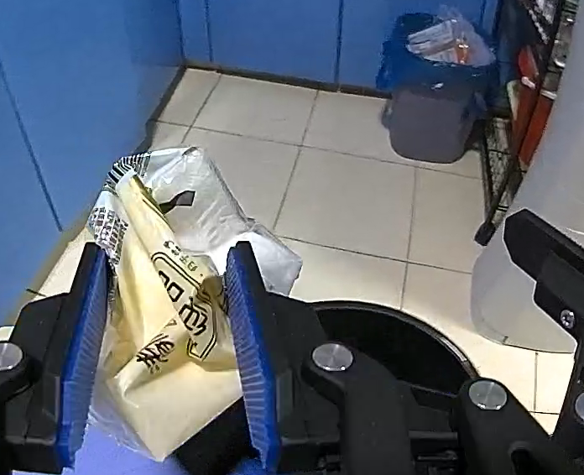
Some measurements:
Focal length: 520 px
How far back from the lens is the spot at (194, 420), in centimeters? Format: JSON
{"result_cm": 11.0}
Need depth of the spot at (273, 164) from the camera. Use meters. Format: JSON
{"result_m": 1.243}
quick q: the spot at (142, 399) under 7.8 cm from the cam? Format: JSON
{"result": false}
